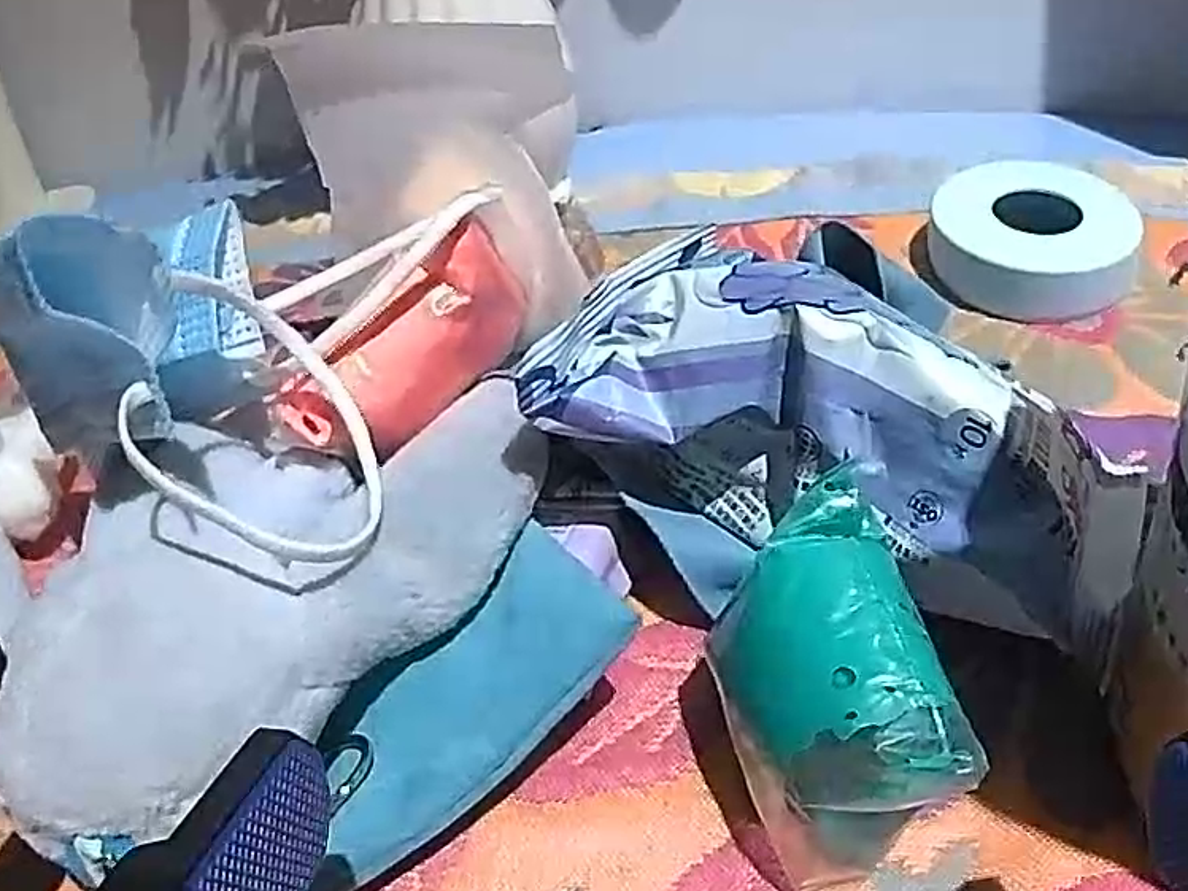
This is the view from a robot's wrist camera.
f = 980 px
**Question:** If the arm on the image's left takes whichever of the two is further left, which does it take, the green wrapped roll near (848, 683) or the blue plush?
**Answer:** The blue plush.

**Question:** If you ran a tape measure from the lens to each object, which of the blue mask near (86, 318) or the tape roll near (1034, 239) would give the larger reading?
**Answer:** The tape roll.

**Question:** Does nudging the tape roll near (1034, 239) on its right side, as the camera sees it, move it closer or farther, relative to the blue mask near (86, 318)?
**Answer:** Closer.

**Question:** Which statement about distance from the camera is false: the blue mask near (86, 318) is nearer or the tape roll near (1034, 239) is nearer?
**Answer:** The tape roll is nearer.

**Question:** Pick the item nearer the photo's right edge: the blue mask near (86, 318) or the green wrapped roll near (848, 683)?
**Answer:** The green wrapped roll.

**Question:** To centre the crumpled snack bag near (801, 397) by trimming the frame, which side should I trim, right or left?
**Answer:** Left.

